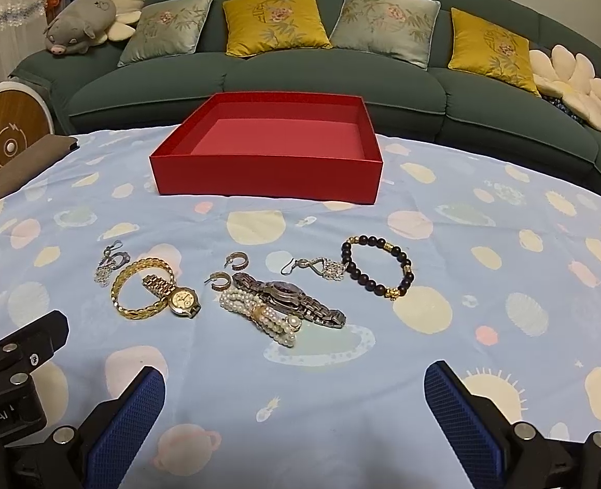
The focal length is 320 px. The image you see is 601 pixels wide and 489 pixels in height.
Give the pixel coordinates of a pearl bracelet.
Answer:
(263, 316)

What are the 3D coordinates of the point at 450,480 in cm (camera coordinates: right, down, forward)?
(8.9, 13.3, 13.2)

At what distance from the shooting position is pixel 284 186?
318 millimetres

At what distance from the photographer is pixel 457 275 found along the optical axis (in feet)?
0.830

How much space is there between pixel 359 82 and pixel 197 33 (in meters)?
0.801

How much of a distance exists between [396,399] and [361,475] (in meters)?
0.053

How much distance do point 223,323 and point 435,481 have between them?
0.175 metres

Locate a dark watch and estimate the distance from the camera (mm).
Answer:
[291,298], 226 mm

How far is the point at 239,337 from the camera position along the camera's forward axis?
0.208 metres

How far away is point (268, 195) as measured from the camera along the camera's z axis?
329mm

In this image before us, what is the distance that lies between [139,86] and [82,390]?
1101mm

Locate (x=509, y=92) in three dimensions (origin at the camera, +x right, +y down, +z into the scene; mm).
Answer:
(764, -573, 889)

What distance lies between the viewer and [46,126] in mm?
929

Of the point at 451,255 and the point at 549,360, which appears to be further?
the point at 451,255

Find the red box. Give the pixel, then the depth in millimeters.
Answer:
[266, 168], 306 millimeters

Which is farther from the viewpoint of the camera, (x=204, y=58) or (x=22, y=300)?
(x=204, y=58)

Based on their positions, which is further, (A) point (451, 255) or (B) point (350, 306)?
(A) point (451, 255)

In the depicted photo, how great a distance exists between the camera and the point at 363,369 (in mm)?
191

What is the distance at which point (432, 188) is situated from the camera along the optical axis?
357mm

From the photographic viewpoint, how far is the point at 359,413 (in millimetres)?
168

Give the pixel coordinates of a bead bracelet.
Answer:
(377, 267)
